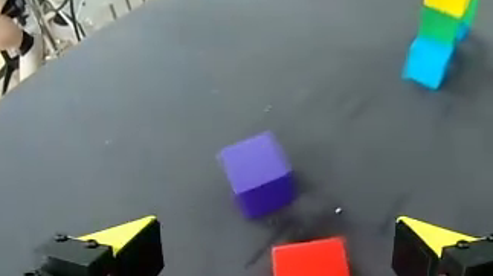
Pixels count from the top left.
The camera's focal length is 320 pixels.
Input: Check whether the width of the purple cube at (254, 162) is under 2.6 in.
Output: yes
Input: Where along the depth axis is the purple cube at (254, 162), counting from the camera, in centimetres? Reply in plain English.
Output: The depth of the purple cube at (254, 162) is 16.2 cm.
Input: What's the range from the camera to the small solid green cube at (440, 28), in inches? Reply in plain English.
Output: Looking through the camera, the small solid green cube at (440, 28) is about 8.5 in away.
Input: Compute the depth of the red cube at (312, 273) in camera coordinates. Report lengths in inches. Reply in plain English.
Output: Looking through the camera, the red cube at (312, 273) is about 4.7 in away.
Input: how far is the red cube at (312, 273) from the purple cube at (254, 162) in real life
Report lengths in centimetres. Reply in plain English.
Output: Taking depth into account, the purple cube at (254, 162) and the red cube at (312, 273) are 6.4 cm apart.
